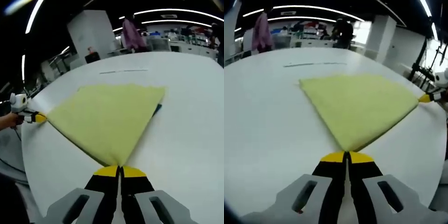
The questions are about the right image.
Tell me how far into the scene the yellow garment at (358, 107) sits, measured from the camera. Answer in cm. -> about 19.6 centimeters
How far is the point at (368, 99) from me, looking through this camera in cm? -> about 22.5 centimeters
From this vantage point, how far off is the point at (345, 47) in cm? -> about 198.1 centimeters
